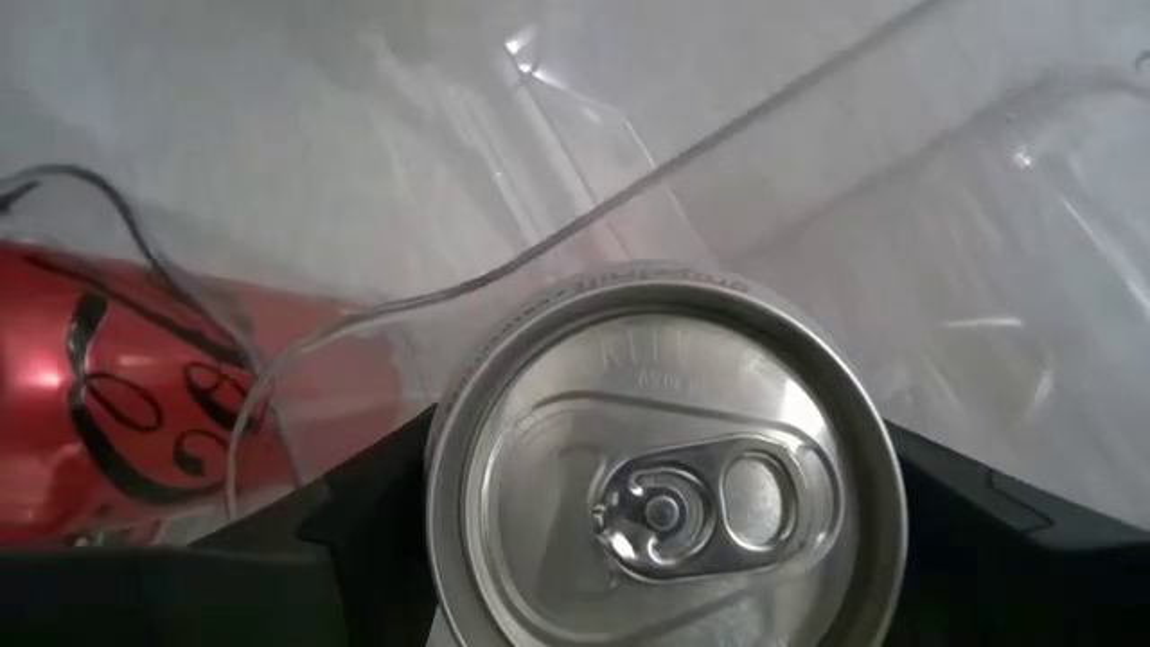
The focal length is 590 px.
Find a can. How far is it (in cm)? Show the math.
Location: (669, 505)
Edges: (430, 453), (893, 453)
Apparent size = 893 − 430 = 463 px
True size ≈ 6.2 cm
Distance from the camera = focal length × true size ÷ apparent size = 590 × 6.2 ÷ 463 = 7.9 cm
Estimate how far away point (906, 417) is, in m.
0.184
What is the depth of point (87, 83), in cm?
28.2
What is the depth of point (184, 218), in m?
0.262
